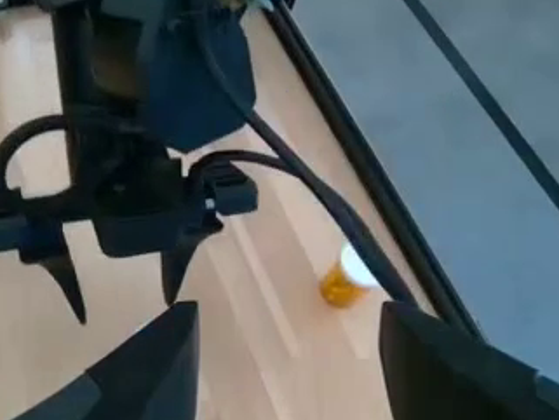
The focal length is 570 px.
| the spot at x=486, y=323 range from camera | 1.67 m |
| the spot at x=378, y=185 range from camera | 0.63 m |
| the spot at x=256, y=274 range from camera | 0.54 m |
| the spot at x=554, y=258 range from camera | 1.88 m |
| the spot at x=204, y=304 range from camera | 0.51 m |
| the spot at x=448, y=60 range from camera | 2.26 m |
